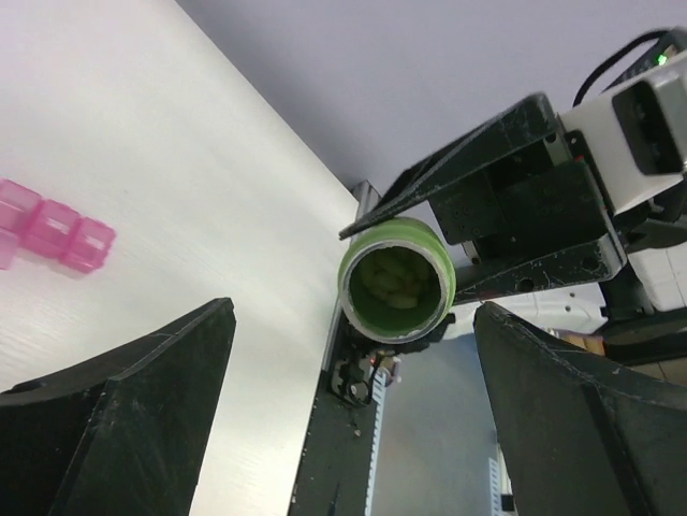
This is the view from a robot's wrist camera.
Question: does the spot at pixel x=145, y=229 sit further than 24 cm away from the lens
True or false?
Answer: true

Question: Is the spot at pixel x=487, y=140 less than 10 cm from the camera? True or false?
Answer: false

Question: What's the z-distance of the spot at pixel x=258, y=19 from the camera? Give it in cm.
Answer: Somewhere near 60.5 cm.

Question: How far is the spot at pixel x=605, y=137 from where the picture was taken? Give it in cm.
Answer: Estimated at 20.1 cm.

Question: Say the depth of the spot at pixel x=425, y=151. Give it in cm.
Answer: Roughly 73.2 cm.

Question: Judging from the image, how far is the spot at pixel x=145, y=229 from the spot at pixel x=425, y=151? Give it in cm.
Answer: Straight line: 49.1 cm.

